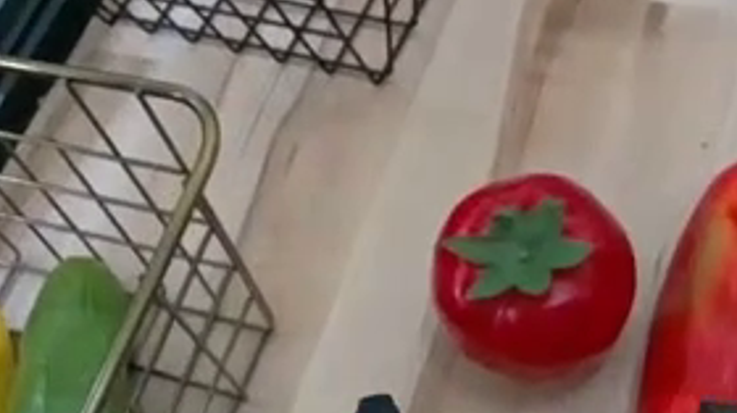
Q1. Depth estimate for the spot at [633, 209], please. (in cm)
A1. 32.7 centimetres

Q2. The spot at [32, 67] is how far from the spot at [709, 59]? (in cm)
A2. 25.6 centimetres

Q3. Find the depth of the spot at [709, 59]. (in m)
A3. 0.351 metres

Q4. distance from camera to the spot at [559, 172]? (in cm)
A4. 34.4 centimetres

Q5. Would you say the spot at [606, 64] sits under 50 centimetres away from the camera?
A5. yep

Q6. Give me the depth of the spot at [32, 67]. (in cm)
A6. 27.3 centimetres

